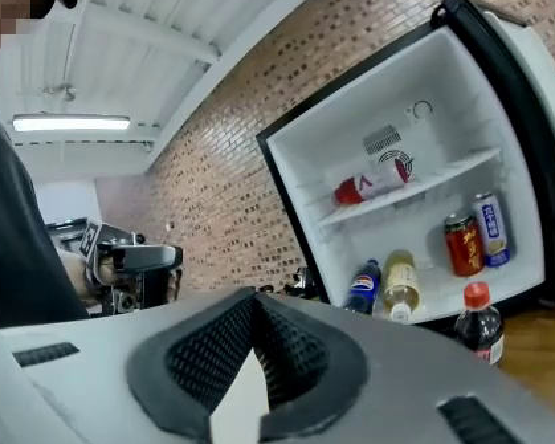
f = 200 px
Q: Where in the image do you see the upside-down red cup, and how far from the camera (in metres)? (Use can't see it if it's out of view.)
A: can't see it
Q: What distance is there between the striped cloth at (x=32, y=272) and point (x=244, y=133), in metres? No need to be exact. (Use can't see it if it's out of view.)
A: can't see it
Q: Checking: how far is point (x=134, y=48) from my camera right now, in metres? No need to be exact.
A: approximately 1.2 m
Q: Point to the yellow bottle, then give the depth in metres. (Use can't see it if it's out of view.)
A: (x=403, y=280), 0.4 m
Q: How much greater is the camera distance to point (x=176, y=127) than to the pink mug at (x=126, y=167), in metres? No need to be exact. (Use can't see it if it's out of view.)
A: can't see it
